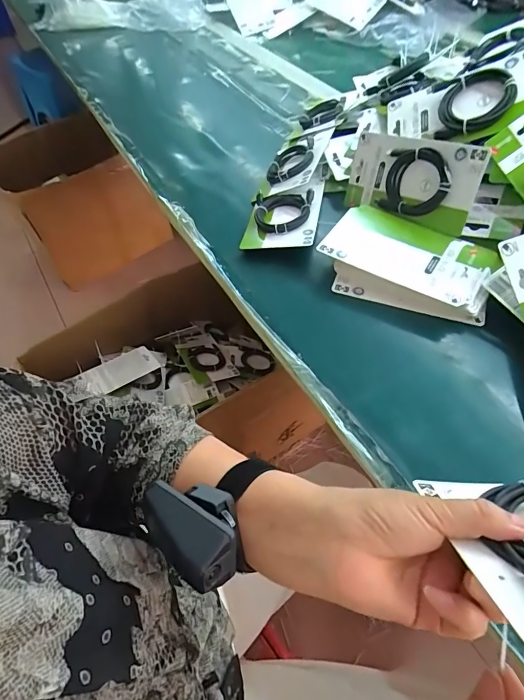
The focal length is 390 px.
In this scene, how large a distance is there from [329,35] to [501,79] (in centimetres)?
79.5

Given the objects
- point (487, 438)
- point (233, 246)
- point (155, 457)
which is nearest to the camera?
point (155, 457)

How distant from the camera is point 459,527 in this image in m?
0.218

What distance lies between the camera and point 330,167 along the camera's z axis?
61.3 cm

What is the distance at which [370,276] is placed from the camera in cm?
48.8

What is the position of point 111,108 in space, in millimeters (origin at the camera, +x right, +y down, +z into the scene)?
(-428, -683, 1107)

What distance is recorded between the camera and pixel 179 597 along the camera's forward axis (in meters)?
0.342

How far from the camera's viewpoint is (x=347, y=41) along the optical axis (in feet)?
3.159

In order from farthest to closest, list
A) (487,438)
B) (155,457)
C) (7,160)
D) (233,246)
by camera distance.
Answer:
(7,160)
(233,246)
(487,438)
(155,457)

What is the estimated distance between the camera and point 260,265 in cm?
53.0

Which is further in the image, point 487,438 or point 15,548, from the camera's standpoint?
point 487,438

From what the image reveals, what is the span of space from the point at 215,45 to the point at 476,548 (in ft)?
4.248

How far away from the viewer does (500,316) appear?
45.0 centimetres

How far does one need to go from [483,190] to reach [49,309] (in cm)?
233.2

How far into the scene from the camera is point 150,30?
1.170m

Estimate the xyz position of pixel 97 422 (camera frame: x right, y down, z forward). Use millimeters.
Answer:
(-121, 53, 287)

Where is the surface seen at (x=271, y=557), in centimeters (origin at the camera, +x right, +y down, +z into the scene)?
(0.6, 12.8, 24.1)

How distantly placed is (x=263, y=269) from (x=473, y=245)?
26.4 cm

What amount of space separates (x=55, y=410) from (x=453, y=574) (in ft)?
0.918

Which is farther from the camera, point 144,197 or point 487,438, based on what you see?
point 144,197

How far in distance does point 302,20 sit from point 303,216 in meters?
0.901

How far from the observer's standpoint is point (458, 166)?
46.9cm

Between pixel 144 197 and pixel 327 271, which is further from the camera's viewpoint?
pixel 144 197
